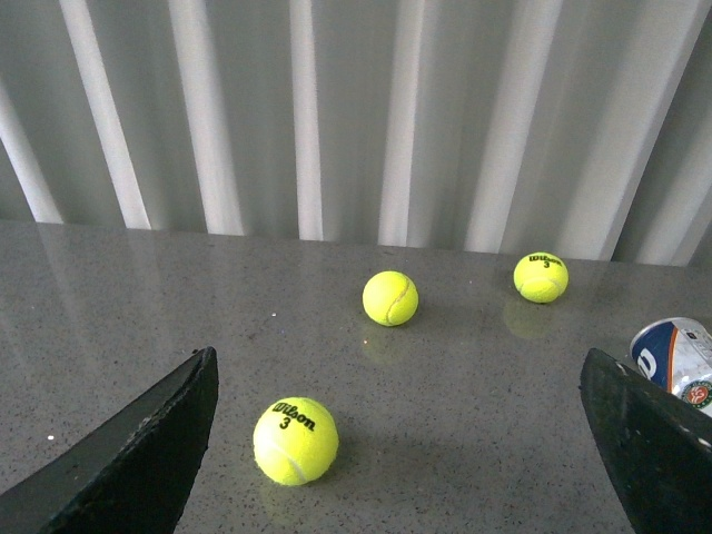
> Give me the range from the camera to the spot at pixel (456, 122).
Somewhere near 630 millimeters.
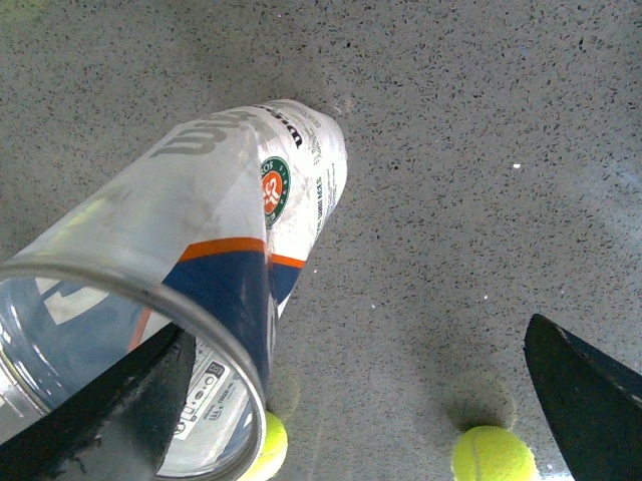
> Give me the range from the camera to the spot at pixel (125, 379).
Somewhere near 74 millimeters.
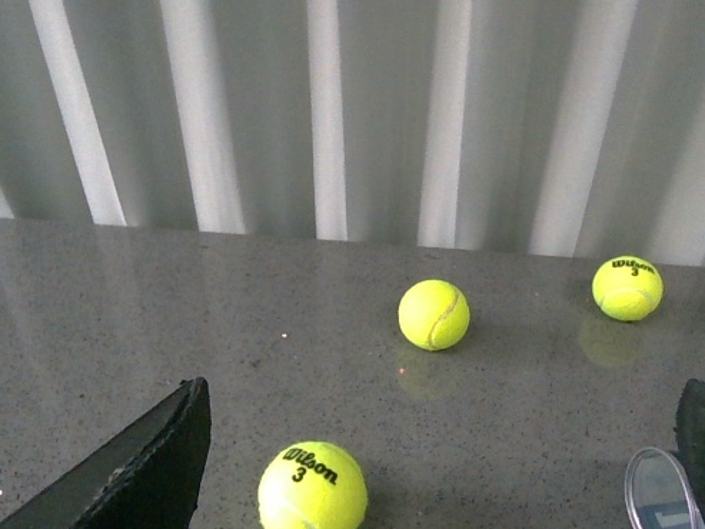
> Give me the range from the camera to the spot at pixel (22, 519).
Somewhere near 68 millimeters.
